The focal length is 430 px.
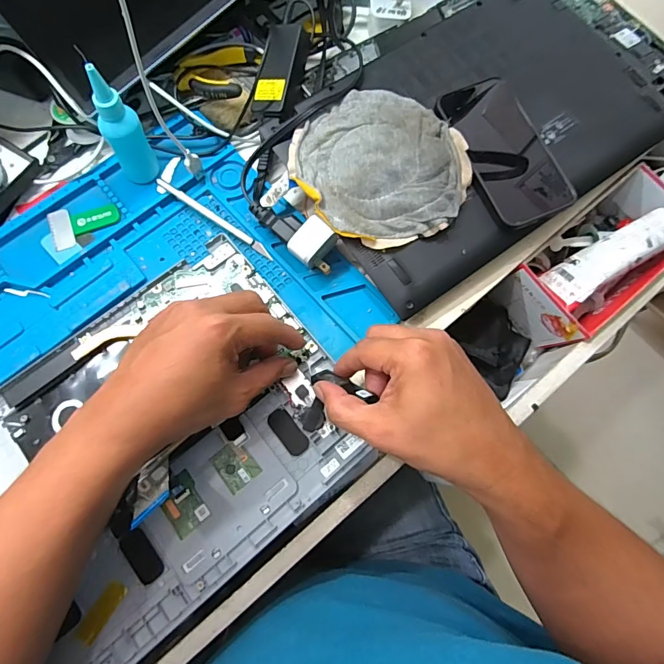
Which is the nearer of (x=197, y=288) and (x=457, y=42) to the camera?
(x=197, y=288)

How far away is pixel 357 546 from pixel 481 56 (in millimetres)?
538

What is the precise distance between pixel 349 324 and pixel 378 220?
0.097 m

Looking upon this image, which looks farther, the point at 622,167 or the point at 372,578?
the point at 622,167

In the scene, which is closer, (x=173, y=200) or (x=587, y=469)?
(x=173, y=200)

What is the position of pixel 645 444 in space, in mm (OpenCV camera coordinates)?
(765, 272, 1129)

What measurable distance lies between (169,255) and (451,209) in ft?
0.871

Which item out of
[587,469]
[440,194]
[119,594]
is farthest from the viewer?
[587,469]

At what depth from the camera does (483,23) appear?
0.446 meters

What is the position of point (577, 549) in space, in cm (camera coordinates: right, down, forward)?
(15.7, 13.9, 29.7)

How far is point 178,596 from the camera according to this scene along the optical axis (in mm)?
320

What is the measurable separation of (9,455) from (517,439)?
38.7 centimetres

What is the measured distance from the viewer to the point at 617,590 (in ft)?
0.978

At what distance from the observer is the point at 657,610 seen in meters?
0.297

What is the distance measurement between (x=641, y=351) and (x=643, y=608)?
1.100 meters

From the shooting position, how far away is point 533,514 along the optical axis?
11.21 inches

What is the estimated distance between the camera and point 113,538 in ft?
1.066

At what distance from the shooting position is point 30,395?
1.126 feet

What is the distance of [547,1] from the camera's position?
0.459 meters

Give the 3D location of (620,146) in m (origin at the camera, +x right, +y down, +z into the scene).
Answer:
(0.279, -0.182, 0.429)

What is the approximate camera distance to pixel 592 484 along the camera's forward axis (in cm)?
106.9

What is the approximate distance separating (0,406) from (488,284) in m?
0.444

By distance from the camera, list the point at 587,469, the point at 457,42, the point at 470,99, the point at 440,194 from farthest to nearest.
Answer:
1. the point at 587,469
2. the point at 470,99
3. the point at 457,42
4. the point at 440,194
